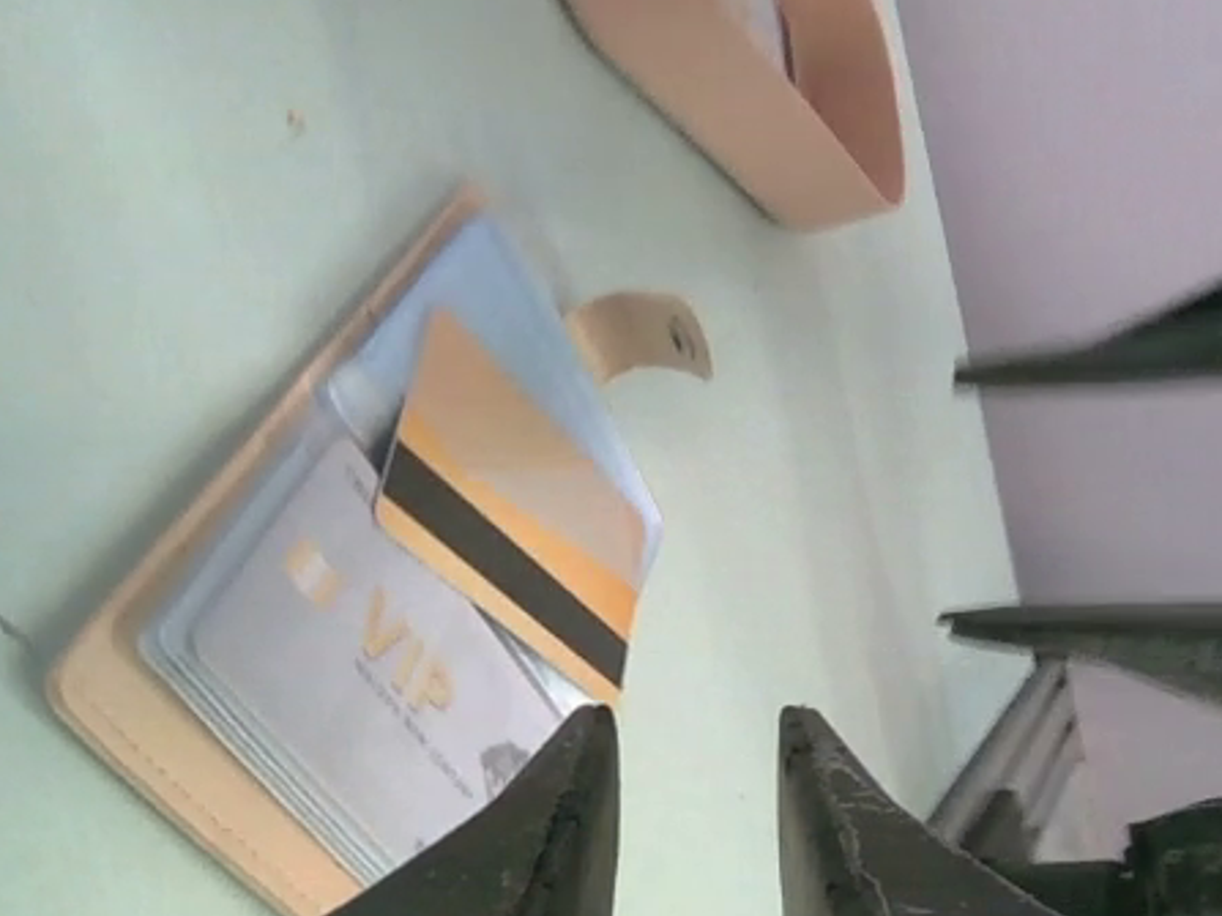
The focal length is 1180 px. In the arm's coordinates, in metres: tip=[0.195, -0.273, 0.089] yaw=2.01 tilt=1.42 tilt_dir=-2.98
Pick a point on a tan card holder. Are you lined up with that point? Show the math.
Tan card holder: pixel (118, 706)
Spot straight below the gripper: (231, 799)
Error right in the picture ≈ -0.022 m
Error up in the picture ≈ 0.010 m
Picture right, in the arm's axes = (cos(yaw), sin(yaw)) = (cos(2.01), sin(2.01)) = (-0.425, 0.905)
Picture up, in the arm's axes = (-sin(yaw), cos(yaw)) = (-0.905, -0.425)
Move = error right × picture right + error up × picture up = -0.022 × (-0.425, 0.905) + 0.010 × (-0.905, -0.425) = (0.000, -0.024) m
Target = tip + move = (0.195, -0.273) + (0.000, -0.024) = (0.195, -0.297) m
Distance to move = √(0.000² + (-0.024)²) = 0.024 m
Lined up (within 0.02 m)? 0.024 ≥ 0.02, so no
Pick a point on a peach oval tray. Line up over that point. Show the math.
Peach oval tray: pixel (802, 132)
Spot straight below the gripper: (231, 799)
Error right in the picture ≈ 0.144 m
Error up in the picture ≈ 0.234 m
Picture right, in the arm's axes = (cos(yaw), sin(yaw)) = (cos(2.01), sin(2.01)) = (-0.425, 0.905)
Picture up, in the arm's axes = (-sin(yaw), cos(yaw)) = (-0.905, -0.425)
Move = error right × picture right + error up × picture up = 0.144 × (-0.425, 0.905) + 0.234 × (-0.905, -0.425) = (-0.273, 0.031) m
Target = tip + move = (0.195, -0.273) + (-0.273, 0.031) = (-0.078, -0.242) m
Distance to move = √((-0.273)² + 0.031²) = 0.275 m
Lined up before the move (within 0.02 m)? 0.275 ≥ 0.02, so no
